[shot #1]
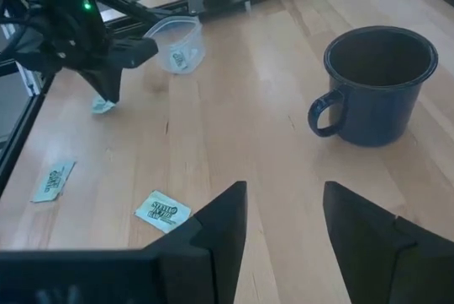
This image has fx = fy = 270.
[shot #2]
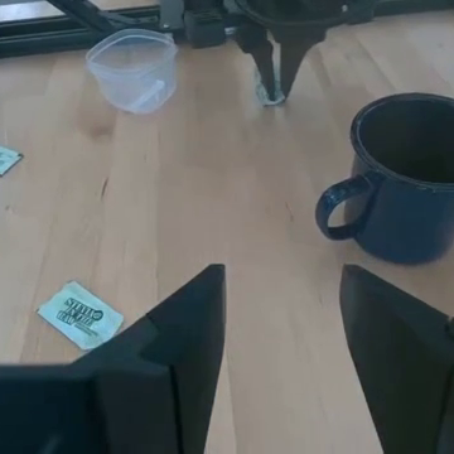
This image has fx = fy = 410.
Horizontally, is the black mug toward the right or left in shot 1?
Right.

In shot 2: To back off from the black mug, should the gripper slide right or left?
Left.

